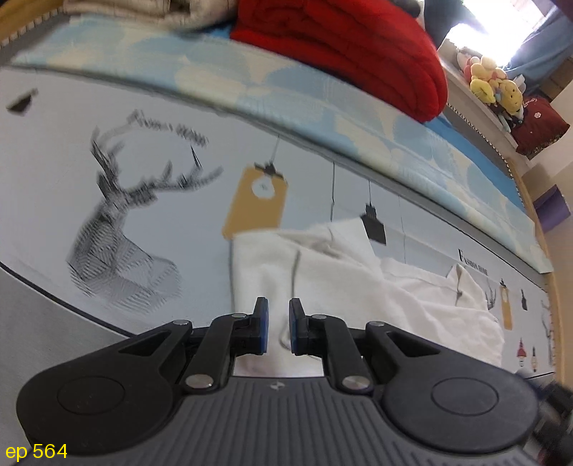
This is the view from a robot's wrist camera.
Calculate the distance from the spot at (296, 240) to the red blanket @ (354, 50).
500 mm.
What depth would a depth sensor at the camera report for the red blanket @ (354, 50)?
484 mm.
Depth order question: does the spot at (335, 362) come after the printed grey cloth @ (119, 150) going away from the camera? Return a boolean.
False
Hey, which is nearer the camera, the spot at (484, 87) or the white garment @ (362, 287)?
The white garment @ (362, 287).
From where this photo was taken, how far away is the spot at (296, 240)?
295 mm.
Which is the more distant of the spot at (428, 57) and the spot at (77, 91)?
The spot at (428, 57).
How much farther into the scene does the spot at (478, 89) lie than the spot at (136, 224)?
578 mm.
